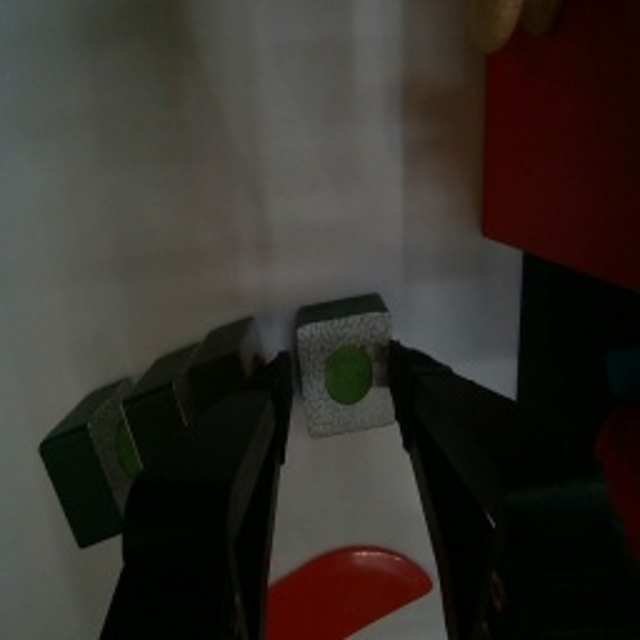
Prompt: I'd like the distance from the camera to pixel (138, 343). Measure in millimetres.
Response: About 167 mm.

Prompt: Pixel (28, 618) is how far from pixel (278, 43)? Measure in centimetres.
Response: Roughly 23.6 cm in a straight line.

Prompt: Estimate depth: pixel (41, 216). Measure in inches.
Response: 6.1 in or so.

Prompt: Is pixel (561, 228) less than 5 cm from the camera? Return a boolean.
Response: False

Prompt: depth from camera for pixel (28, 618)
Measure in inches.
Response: Roughly 7.7 in.

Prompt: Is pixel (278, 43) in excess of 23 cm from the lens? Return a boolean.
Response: False

